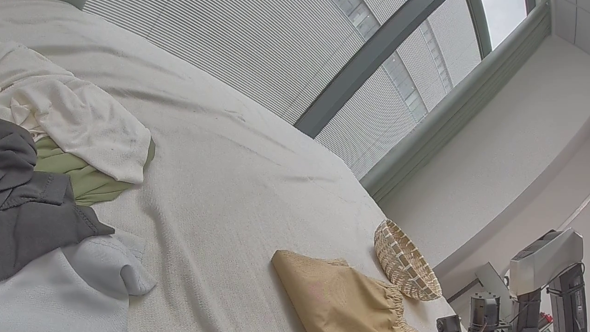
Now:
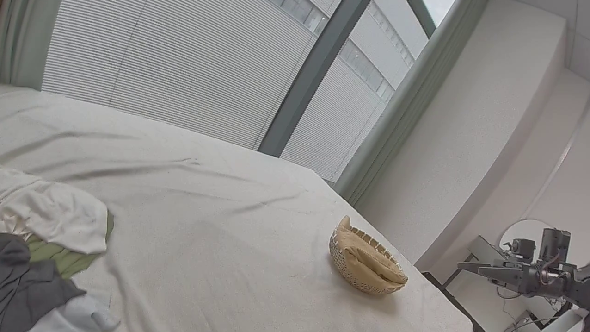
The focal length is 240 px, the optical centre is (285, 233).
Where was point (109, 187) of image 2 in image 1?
[151, 113]
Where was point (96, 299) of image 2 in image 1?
[125, 245]
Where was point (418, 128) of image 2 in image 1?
[453, 143]
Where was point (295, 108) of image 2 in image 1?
[342, 91]
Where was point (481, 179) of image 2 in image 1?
[504, 208]
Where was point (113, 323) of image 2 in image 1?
[147, 286]
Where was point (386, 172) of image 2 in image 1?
[412, 179]
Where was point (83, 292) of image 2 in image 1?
[109, 231]
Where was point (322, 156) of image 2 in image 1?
[355, 148]
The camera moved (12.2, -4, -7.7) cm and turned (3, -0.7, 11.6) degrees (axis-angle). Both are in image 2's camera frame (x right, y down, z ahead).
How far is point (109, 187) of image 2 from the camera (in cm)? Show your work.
Same point in image 1: (151, 113)
Lens distortion: too large to triangulate
Depth ≈ 45.7 cm
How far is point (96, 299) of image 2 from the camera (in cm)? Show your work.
Same point in image 1: (125, 245)
Lens distortion: too large to triangulate
Depth ≈ 26.8 cm
